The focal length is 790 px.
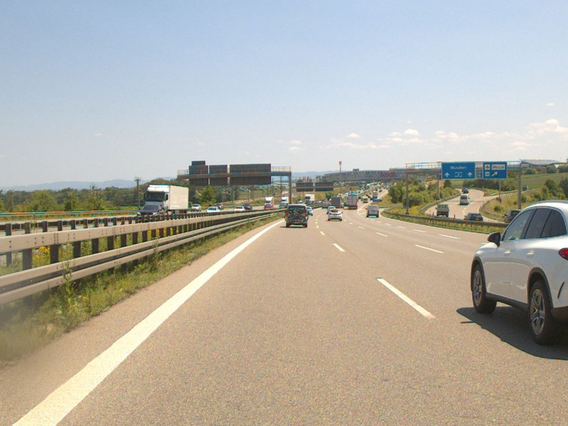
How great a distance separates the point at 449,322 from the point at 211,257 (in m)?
15.4

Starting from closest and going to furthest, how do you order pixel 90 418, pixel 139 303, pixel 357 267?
pixel 90 418
pixel 139 303
pixel 357 267

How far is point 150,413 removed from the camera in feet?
19.4

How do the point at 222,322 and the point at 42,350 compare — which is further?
the point at 222,322

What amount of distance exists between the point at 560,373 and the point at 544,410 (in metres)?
1.55

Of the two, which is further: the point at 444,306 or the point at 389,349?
the point at 444,306

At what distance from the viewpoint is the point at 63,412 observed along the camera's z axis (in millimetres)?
5946

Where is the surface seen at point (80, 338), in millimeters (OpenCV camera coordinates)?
(-2383, 1398, 9309)

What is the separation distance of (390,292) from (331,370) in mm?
7541

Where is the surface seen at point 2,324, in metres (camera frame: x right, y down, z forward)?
(-3.45, 1.30, 9.75)

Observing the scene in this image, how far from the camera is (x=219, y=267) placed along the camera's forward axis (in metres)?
20.9

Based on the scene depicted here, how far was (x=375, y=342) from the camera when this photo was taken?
367 inches

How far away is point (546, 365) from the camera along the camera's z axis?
7867mm

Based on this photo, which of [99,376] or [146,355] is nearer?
[99,376]

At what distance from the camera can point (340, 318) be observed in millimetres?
11343

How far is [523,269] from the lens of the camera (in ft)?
32.8

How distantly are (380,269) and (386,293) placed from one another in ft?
19.0

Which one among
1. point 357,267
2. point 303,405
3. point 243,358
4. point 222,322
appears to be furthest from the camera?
point 357,267

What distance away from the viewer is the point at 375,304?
42.4 ft

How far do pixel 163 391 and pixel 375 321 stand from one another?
197 inches

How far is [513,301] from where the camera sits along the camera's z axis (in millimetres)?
10412

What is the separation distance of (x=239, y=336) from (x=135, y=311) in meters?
2.66

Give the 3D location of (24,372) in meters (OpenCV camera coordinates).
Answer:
(-2.40, 1.41, 7.36)
